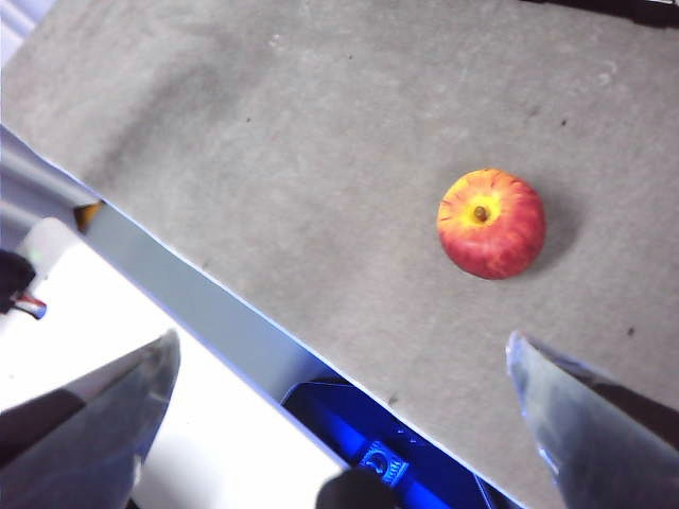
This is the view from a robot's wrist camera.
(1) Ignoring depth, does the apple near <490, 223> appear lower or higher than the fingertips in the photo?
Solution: In the photo, the apple near <490, 223> appears higher than the fingertips.
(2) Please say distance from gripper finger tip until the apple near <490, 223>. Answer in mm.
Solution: It measures 198 millimetres.
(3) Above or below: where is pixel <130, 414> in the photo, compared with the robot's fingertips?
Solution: Pixel <130, 414> appears below the robot's fingertips in the photo.
